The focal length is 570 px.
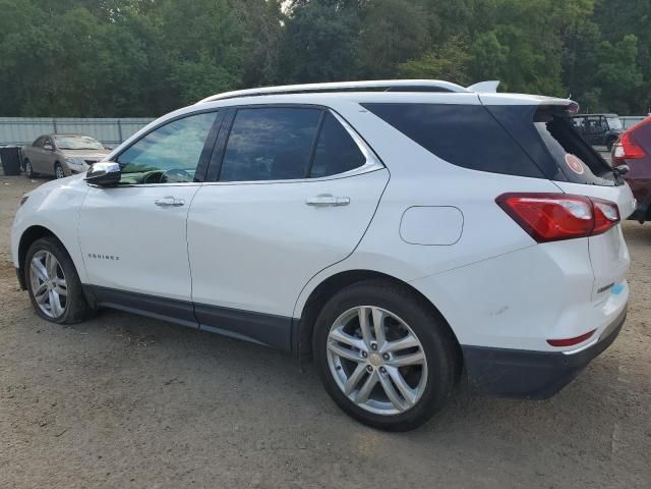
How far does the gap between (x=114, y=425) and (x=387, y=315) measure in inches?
63.2

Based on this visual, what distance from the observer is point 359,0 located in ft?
129

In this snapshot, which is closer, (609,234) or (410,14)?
(609,234)

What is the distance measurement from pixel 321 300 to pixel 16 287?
3.86m

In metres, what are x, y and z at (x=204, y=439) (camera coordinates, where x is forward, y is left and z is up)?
(2.98, 0.63, -1.01)

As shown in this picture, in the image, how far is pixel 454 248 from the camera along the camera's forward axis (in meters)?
2.63

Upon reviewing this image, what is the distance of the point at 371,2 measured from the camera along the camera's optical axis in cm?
3819

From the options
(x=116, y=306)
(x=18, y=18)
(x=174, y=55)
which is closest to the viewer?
(x=116, y=306)

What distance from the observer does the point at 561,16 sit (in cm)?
4516

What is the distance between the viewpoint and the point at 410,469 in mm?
2725

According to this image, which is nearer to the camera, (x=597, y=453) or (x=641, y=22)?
(x=597, y=453)

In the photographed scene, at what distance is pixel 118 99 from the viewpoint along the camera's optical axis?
1346 inches

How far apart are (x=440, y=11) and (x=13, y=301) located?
40767mm

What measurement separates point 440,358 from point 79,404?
211 cm

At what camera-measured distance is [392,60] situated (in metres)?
37.6

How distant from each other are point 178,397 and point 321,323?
105cm

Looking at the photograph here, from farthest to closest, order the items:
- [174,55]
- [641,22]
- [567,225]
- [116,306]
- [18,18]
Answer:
[641,22], [174,55], [18,18], [116,306], [567,225]

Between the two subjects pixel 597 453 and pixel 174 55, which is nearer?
pixel 597 453

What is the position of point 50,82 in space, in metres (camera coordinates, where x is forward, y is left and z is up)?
(31.33, 15.04, 8.87)

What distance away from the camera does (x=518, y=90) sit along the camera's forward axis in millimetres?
44344

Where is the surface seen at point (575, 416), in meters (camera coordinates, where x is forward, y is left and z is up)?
(3.18, -1.38, -0.95)

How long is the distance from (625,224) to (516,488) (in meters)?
7.02

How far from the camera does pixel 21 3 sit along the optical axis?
30047mm
